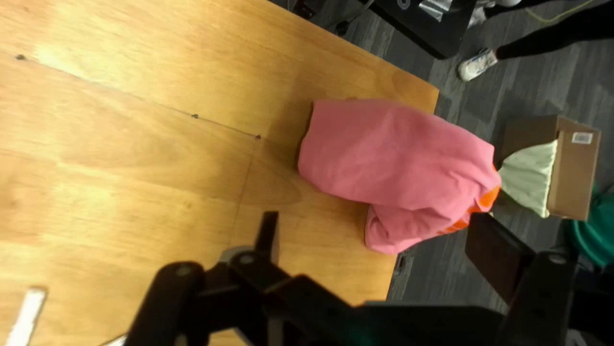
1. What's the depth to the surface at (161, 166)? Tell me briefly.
It's roughly 13.5in from the lens.
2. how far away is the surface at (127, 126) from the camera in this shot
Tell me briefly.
Around 13.0in.
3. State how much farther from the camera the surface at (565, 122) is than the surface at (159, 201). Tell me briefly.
About 57.1in.
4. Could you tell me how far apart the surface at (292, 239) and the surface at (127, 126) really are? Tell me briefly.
Best guess: 8.2in.
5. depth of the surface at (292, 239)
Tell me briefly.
I'd say 16.0in.
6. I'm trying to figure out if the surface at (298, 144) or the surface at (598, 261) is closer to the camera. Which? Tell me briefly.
The closer one is the surface at (298, 144).
